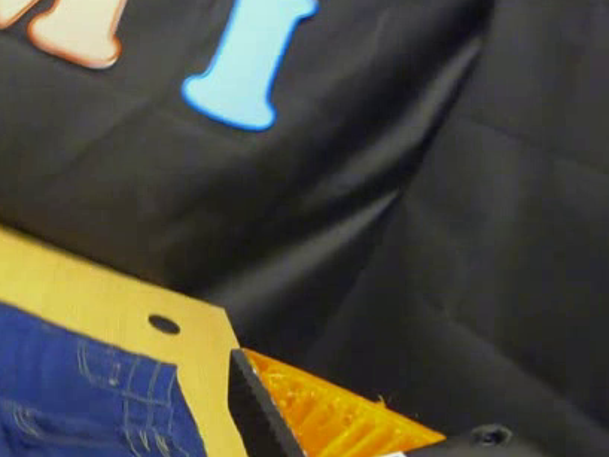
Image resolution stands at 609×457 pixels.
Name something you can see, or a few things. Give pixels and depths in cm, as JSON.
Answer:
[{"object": "waist", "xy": [113, 436], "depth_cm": 41.8}]

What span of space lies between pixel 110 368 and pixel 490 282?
2.201ft

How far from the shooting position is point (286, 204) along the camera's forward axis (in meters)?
0.896

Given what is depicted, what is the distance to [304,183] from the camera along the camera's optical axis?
88.8 centimetres

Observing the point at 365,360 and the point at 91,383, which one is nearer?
the point at 91,383

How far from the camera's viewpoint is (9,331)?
46.3 cm

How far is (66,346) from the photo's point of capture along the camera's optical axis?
0.509m

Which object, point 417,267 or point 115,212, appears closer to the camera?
point 115,212

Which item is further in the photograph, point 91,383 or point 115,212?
point 115,212

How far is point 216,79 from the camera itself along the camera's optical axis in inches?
28.83

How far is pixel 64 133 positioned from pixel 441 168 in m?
0.739

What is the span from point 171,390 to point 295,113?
54.3 centimetres

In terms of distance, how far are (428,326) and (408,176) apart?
34.8 cm

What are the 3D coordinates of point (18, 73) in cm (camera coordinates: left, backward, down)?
(43.0, -59.5, -26.9)

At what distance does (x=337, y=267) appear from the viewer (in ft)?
3.379

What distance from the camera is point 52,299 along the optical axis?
604mm

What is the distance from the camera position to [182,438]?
476 millimetres

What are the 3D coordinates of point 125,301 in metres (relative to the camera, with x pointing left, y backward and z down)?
(0.285, -0.741, 0.143)
